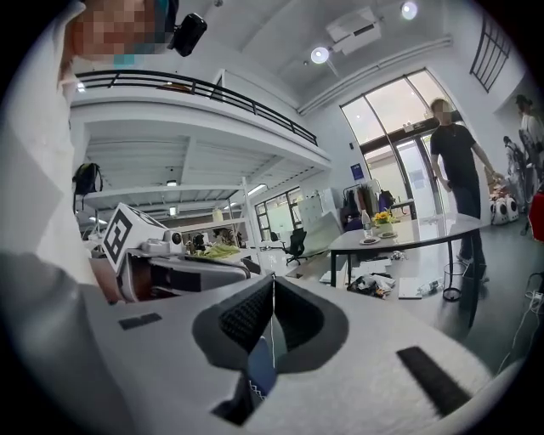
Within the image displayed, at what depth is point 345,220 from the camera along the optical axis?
344.7 centimetres

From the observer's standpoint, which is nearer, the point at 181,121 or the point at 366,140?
the point at 181,121

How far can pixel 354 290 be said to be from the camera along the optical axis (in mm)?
1169

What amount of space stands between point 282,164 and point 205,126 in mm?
2674

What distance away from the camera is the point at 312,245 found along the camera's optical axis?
3974 millimetres

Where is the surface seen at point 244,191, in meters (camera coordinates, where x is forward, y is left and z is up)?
(1.686, 0.382, 0.303)

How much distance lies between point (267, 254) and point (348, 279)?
4.342m

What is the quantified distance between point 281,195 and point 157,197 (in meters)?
5.073

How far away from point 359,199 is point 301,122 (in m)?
3.333

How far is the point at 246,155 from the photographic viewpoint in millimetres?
2832

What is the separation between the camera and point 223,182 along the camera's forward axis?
12.897ft

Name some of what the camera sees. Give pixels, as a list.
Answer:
- table (407, 231)

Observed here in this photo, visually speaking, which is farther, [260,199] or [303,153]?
[260,199]

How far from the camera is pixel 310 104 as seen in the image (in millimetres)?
3645

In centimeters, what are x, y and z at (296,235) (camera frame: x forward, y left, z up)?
(342.4, -63.7, -58.9)

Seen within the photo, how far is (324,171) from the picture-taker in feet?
13.635

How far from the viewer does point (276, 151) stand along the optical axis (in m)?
2.451

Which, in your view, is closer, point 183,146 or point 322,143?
point 183,146
